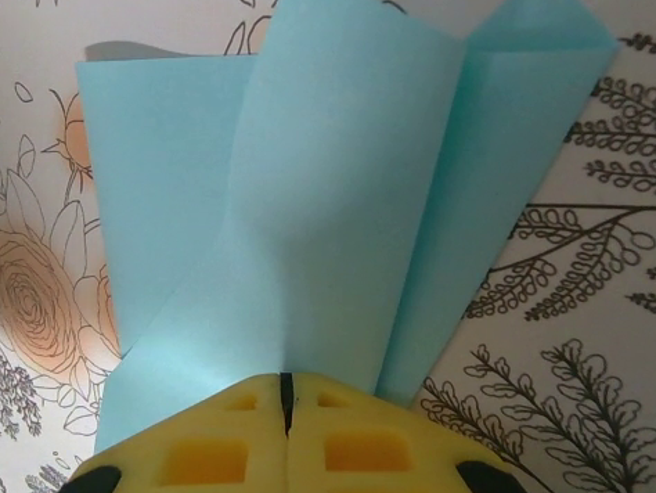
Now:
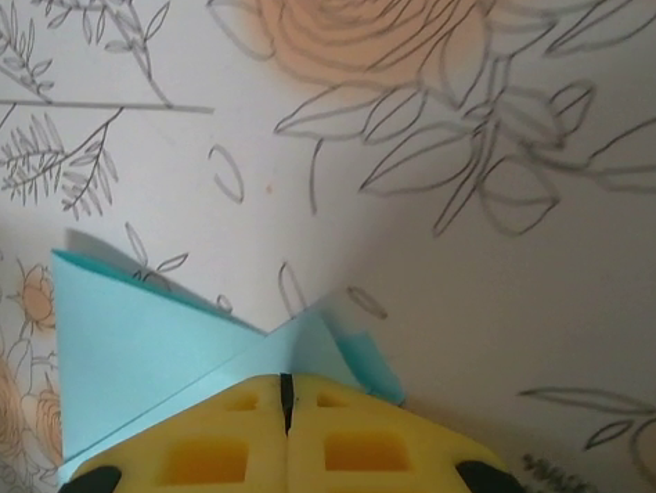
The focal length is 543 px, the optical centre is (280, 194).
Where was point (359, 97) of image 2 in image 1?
out of view
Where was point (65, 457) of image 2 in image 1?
[143, 345]
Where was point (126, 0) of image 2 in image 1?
out of view
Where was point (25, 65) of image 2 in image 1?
out of view
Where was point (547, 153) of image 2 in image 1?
out of view
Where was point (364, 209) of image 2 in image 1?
out of view
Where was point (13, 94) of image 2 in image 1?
out of view
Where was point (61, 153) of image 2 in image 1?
out of view
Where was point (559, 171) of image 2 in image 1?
out of view
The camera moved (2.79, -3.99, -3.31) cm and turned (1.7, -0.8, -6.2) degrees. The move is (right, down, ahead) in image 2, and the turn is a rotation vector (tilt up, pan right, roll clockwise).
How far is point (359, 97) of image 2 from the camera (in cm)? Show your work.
In image 1: out of view, so can't triangulate
Depth by eye ≈ 7.8 cm
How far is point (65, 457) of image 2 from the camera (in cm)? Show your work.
In image 1: (143, 345)
Lens distortion: small
Without the rotation = (143, 345) rotated by (-1.7, 0.8, 6.2) degrees = (133, 346)
Disparity in y = 346 - 457 = -111 px
Pixels from centre = 346 - 194 = 152 px
Depth = (focal length · move down - pixels from centre · move ahead) / disparity = (543 · (-3.99) - 152 · (-3.31)) / (-111) = (-2166.57 - (-503.12)) / (-111) = -1663.45 / (-111) = 15.0 cm
